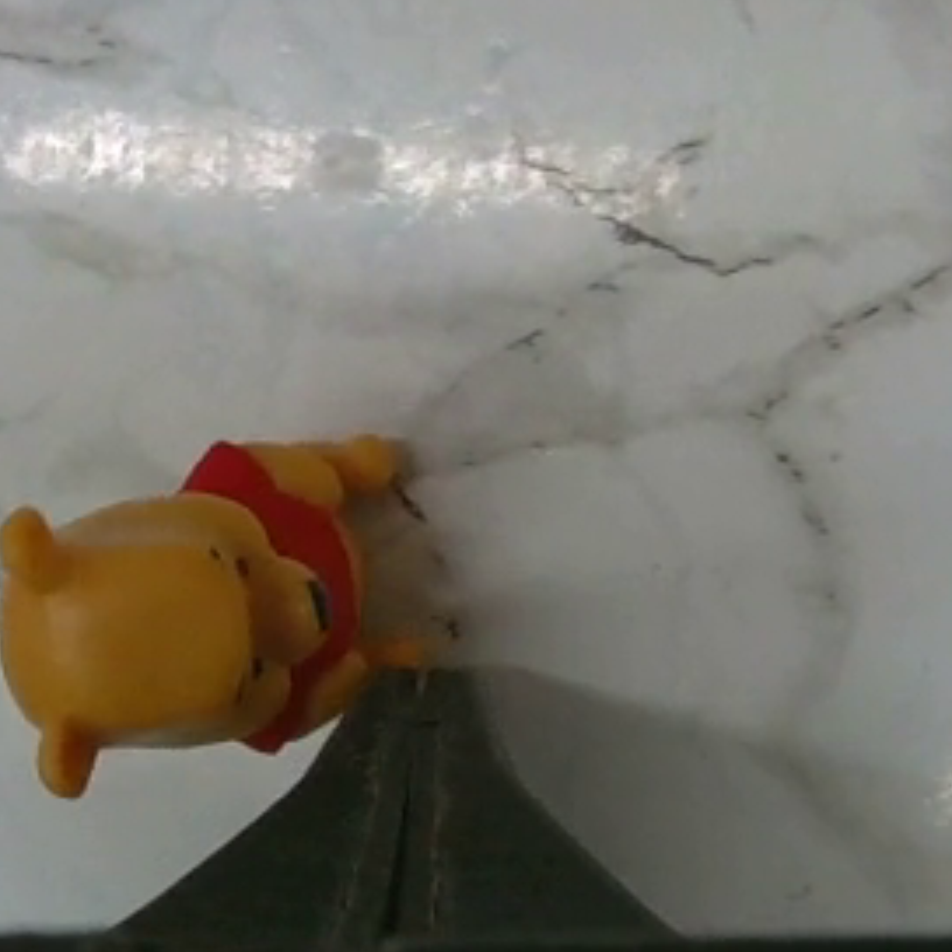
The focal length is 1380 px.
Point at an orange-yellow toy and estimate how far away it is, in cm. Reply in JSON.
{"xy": [197, 614], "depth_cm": 12.1}
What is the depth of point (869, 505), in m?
0.14
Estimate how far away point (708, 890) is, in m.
0.15
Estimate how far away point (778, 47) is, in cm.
14.0
